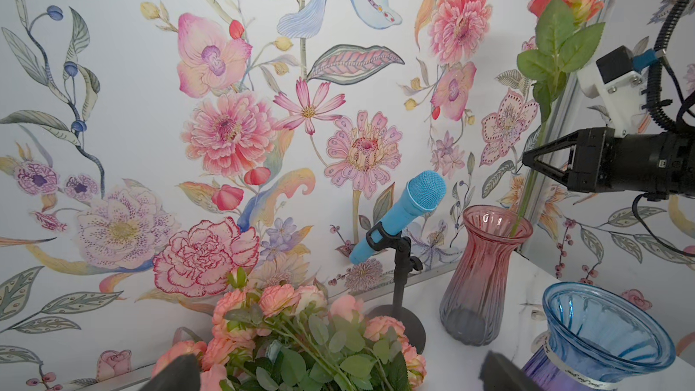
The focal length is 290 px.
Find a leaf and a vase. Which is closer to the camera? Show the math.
Leaf: pixel (350, 63), depth ≈ 43.2 cm
Vase: pixel (474, 295), depth ≈ 48.3 cm
Compare the depths: 43.2 < 48.3
Closer: leaf
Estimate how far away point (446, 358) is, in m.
0.492
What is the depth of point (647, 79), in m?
0.304
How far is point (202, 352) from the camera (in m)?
0.401
